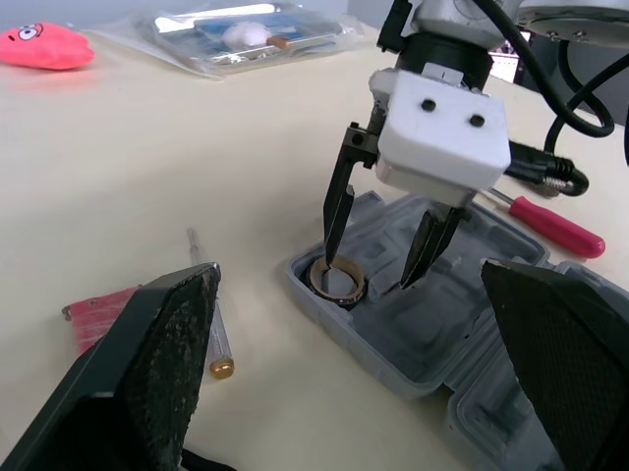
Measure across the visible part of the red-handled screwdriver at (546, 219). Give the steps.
Real size ≈ 2.3 cm
Endpoints: (539, 233), (551, 211)
Apparent size = √((551 − 539)² + (233 − 211)²) = 25 px
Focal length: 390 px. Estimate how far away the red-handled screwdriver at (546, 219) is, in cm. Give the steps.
Distance = focal length × real size / apparent size = 390 × 2.3 / 25 = 35.9 cm
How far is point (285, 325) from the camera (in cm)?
23.1
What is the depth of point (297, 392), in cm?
20.1
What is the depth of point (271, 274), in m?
0.258
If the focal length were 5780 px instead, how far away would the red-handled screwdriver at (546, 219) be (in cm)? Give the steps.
Distance = focal length × real size / apparent size = 5780 × 2.3 / 25 = 531.8 cm
